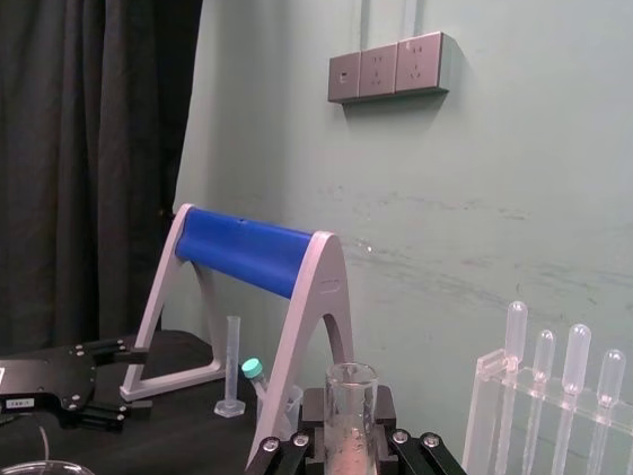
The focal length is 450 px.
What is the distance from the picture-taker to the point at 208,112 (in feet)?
4.41

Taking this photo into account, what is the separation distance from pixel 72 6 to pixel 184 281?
2.601 feet

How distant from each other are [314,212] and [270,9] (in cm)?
53.1

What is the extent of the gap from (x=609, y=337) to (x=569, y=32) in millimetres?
417

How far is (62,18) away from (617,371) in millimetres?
1216

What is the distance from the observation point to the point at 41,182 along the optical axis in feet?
3.45

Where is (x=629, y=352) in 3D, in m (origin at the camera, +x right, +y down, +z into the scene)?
(0.401, 0.148, 0.559)

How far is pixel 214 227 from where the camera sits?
0.57 m

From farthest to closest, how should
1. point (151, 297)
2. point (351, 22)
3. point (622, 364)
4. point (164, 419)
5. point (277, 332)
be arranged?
1. point (277, 332)
2. point (351, 22)
3. point (151, 297)
4. point (164, 419)
5. point (622, 364)

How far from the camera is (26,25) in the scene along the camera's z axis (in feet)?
3.43

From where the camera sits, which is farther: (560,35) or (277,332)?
(277,332)

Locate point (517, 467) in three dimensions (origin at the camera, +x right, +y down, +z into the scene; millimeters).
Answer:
(287, 330, 622)

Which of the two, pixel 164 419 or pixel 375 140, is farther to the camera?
pixel 375 140

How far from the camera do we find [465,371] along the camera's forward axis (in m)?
0.73

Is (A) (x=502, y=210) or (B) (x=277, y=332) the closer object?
(A) (x=502, y=210)

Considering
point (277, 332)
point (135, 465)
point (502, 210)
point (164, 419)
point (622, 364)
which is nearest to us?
point (622, 364)

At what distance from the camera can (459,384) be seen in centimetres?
73.7

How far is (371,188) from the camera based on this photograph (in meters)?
0.88

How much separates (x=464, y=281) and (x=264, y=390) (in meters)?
0.39

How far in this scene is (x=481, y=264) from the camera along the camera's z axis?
707 mm

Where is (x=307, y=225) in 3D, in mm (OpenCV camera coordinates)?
(-20, -28, 1018)

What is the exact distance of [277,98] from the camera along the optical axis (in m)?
1.09

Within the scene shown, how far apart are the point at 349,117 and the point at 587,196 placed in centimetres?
47.9
